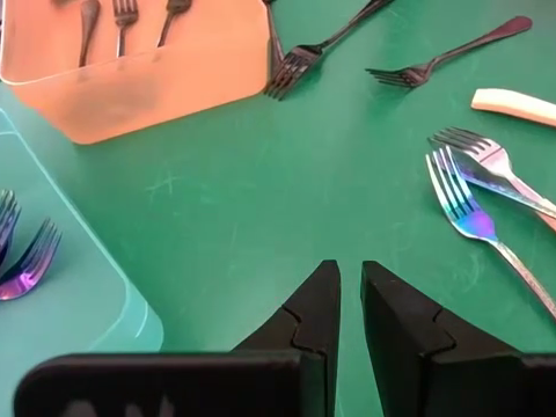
Measured from the camera, the spot at <439, 182> is 0.244 m away.
Measured in 3D, the distance from the spot at <182, 65> to the spot at <439, 182> is 0.200 m.
Weighing the spot at <222, 212> against the spot at <102, 329> for camera distance, the nearer is the spot at <102, 329>.
Seen from the camera, the spot at <489, 124> lies at a depth of 0.285 m.
Comparing the spot at <454, 146> with the spot at <180, 133>, the nearer to the camera is the spot at <454, 146>.
The spot at <182, 65> lies at roughly 0.278 m from the camera.
Straight-line distance, the spot at <102, 329> to the spot at <180, 133>: 0.158 m.
The 3D distance between the spot at <454, 146> and the spot at <222, 212> comes to 0.172 m.
